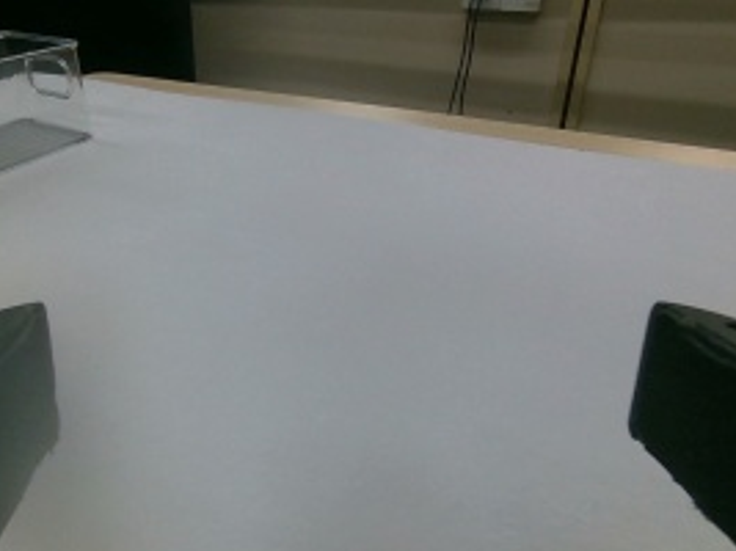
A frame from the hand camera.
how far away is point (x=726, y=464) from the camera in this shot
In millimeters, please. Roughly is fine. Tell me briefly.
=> The depth is 82 mm.
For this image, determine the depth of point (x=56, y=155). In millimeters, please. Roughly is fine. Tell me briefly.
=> 416 mm.
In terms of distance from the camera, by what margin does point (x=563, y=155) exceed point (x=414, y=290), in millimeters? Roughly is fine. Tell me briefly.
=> 147 mm farther.
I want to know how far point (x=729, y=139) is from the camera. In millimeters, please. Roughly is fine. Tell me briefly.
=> 1418 mm from the camera.
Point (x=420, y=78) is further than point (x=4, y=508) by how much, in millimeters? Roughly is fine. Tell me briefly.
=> Approximately 1491 mm.
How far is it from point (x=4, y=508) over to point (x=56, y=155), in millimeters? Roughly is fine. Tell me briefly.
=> roughly 410 mm
